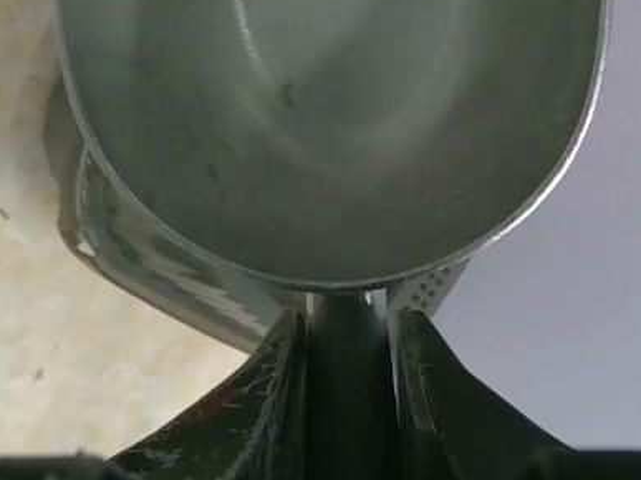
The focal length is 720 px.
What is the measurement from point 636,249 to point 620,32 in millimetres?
203

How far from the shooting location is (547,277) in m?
0.623

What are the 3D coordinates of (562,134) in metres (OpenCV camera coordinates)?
(0.043, -0.019, 0.123)

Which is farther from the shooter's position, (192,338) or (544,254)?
(544,254)

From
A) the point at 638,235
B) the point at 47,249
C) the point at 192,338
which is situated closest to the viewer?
the point at 47,249

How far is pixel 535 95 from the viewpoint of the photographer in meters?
0.136

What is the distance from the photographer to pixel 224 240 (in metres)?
0.127

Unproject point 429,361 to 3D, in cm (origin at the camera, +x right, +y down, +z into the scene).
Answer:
(1.7, 1.8, 10.7)

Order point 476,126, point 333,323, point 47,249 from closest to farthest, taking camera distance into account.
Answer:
1. point 333,323
2. point 476,126
3. point 47,249

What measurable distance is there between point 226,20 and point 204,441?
97 millimetres

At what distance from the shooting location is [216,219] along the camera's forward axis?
0.427ft

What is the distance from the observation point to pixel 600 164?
0.618m

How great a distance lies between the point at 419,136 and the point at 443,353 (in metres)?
0.053

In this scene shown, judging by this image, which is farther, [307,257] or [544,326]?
[544,326]

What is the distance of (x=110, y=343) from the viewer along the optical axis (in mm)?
412

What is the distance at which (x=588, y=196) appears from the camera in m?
0.618

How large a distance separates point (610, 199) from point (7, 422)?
48.8 centimetres

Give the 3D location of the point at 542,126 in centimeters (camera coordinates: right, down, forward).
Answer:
(4.1, -2.1, 12.9)

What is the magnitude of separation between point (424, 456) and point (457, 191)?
0.072 metres

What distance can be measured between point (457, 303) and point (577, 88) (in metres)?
0.548

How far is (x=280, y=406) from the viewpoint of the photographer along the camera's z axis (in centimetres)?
9.4

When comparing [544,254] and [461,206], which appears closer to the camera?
[461,206]

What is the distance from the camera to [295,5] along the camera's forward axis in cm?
15.1
